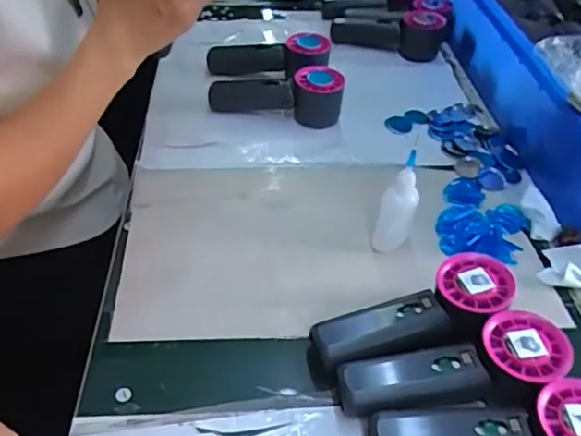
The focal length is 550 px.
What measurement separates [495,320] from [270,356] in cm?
16.8

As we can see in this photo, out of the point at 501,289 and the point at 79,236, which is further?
the point at 79,236

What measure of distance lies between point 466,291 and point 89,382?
0.29 m

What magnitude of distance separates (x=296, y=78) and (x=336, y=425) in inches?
15.66

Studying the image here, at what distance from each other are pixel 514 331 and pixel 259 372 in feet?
0.61

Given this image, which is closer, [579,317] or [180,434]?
[180,434]

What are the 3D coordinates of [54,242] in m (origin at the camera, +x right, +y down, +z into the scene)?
(-0.261, 0.027, 0.604)

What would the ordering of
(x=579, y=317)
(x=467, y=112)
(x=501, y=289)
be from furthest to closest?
(x=467, y=112) > (x=579, y=317) > (x=501, y=289)

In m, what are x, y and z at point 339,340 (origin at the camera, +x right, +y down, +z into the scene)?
(0.036, 0.090, 0.403)

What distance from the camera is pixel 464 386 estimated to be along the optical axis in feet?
1.23

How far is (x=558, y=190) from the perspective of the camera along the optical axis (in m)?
0.57

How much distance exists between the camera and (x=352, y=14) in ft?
2.77

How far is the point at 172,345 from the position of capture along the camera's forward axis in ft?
1.40

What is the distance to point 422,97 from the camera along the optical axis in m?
0.71

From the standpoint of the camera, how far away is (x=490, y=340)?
38.7 cm

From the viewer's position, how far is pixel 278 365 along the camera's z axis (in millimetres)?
415

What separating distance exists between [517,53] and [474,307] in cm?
34.1

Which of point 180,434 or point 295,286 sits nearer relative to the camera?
point 180,434

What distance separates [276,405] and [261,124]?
0.36m

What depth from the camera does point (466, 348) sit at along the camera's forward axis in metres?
0.39

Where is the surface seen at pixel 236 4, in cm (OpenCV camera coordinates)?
(-9.2, -35.9, 91.9)

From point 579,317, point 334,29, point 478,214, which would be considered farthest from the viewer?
point 334,29

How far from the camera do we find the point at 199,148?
610 millimetres
